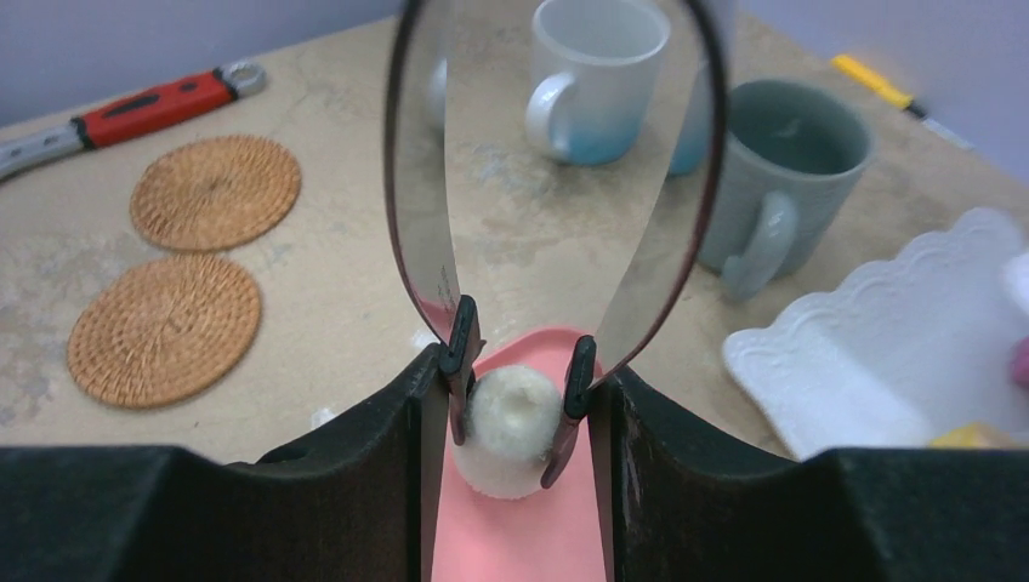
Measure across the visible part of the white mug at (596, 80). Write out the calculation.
Real size ~ 8.0 cm
Opposite edges: (532, 76), (654, 85)
Apparent size = sqrt((654 - 532)**2 + (85 - 76)**2) = 122 px
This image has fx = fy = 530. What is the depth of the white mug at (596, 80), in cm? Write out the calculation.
Depth = focal length * real size / apparent size = 530 * 8.0 / 122 = 34.8 cm
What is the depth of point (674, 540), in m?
0.069
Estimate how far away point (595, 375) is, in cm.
12.4
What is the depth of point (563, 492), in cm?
25.7
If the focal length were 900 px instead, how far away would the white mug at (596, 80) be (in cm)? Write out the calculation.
Depth = focal length * real size / apparent size = 900 * 8.0 / 122 = 59.0 cm
